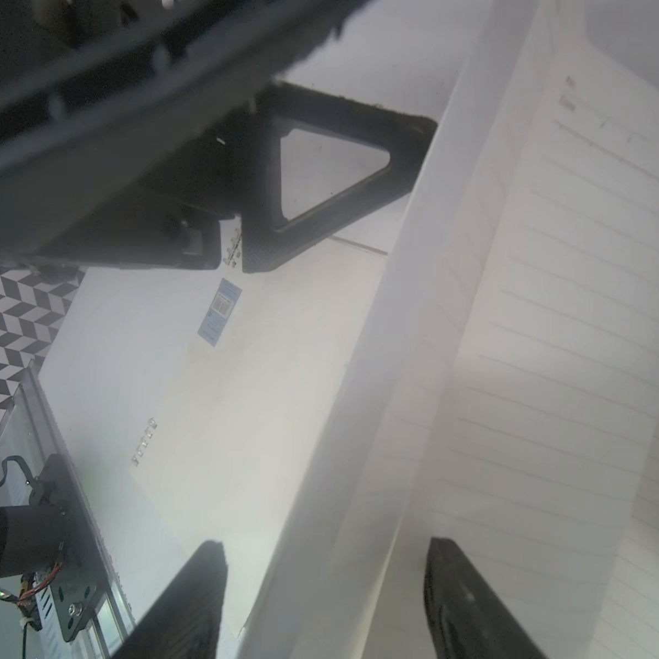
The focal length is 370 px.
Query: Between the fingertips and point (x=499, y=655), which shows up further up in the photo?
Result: the fingertips
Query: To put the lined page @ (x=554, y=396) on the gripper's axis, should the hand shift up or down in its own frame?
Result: up
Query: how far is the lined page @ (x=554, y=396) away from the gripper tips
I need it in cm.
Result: 7.9 cm
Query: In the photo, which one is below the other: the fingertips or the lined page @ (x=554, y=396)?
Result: the fingertips
